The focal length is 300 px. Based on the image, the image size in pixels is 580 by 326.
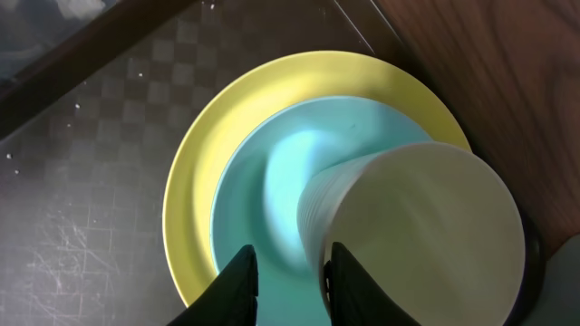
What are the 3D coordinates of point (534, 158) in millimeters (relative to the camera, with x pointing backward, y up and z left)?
(-213, 2, -181)

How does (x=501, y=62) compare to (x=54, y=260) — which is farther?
(x=501, y=62)

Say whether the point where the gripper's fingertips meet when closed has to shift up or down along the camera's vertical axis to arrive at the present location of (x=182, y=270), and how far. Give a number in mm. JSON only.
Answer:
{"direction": "down", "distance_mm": 25}

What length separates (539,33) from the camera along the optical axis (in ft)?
0.700

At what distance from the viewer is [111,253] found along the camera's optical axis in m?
0.168

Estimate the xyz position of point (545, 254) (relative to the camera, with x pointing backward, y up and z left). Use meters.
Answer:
(-0.215, -0.068, -0.190)

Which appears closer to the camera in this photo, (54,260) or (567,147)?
(54,260)

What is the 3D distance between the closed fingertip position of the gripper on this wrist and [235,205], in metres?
0.080

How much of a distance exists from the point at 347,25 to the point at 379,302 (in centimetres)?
17.4

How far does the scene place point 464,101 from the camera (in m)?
0.203

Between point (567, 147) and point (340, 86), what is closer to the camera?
point (340, 86)

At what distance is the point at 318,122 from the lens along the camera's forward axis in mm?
177

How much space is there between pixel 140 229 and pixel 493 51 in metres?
0.263

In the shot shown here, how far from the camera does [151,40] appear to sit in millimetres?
170

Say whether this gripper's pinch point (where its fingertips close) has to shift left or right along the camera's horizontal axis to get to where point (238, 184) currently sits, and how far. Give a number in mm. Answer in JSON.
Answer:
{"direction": "left", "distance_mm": 28}

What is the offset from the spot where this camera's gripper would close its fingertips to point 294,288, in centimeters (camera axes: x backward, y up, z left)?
(-8.1, -4.1, -0.5)

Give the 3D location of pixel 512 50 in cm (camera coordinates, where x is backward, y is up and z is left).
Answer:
(-21.0, 8.0, -16.2)

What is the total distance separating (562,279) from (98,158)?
316 millimetres

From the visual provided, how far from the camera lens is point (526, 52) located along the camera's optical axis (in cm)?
21.1

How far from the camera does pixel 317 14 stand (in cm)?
18.6

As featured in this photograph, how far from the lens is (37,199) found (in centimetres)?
16.1

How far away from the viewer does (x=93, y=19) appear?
15.5 cm

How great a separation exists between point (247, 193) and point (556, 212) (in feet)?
0.748

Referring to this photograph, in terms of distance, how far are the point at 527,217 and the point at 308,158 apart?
170 millimetres

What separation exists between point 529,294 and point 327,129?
18.8cm
